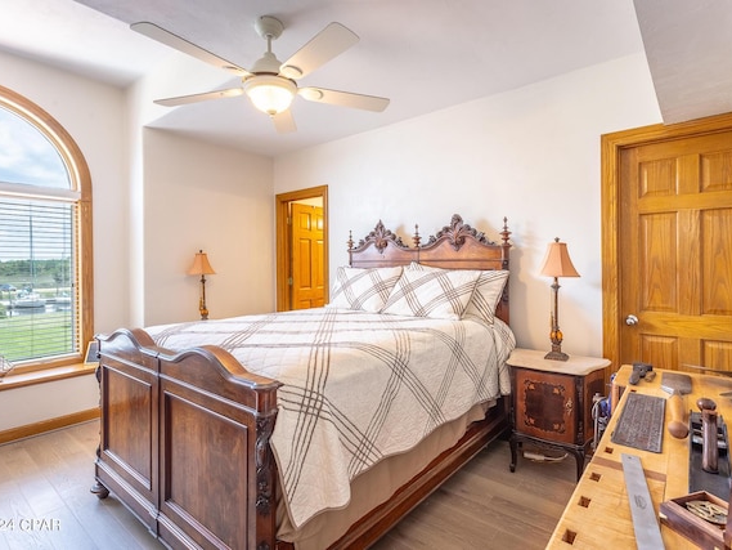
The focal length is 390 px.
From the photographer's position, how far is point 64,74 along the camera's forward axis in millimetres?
3580

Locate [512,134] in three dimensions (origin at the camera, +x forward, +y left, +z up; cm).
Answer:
(303, -115, 110)

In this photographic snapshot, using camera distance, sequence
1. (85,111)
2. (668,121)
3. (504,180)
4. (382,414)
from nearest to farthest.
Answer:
(382,414), (668,121), (504,180), (85,111)

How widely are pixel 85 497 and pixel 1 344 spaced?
1885 millimetres

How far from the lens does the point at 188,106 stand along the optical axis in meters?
3.26

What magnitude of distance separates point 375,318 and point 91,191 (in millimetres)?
3005

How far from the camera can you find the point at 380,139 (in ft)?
12.7

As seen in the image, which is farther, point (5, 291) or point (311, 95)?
point (5, 291)

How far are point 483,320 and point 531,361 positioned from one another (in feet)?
1.41

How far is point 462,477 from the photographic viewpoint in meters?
2.45

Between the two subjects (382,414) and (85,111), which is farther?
(85,111)

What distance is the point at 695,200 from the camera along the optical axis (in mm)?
2375

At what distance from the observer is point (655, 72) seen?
1.74 meters

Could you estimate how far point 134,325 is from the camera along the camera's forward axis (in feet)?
12.9

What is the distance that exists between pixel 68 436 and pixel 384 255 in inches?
119

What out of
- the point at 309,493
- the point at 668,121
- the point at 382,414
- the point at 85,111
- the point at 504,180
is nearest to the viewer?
the point at 309,493

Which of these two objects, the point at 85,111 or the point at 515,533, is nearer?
the point at 515,533

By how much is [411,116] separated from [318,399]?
2.91 meters

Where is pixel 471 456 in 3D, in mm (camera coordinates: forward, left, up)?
(2536, -692, -1184)

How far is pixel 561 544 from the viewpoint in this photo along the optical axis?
73 cm

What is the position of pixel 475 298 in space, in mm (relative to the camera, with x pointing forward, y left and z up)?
(2869, -812, -171)

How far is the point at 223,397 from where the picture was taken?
1482mm

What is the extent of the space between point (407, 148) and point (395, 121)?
288 mm
